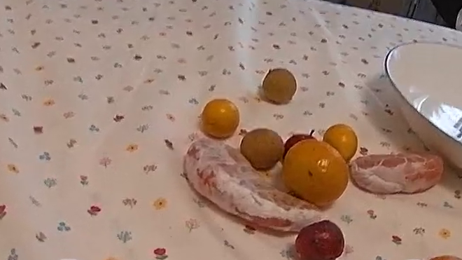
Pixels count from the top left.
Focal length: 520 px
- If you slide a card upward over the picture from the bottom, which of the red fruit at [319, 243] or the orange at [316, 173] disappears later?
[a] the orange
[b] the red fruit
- a
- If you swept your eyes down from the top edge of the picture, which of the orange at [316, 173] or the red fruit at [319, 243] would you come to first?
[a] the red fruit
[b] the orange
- b
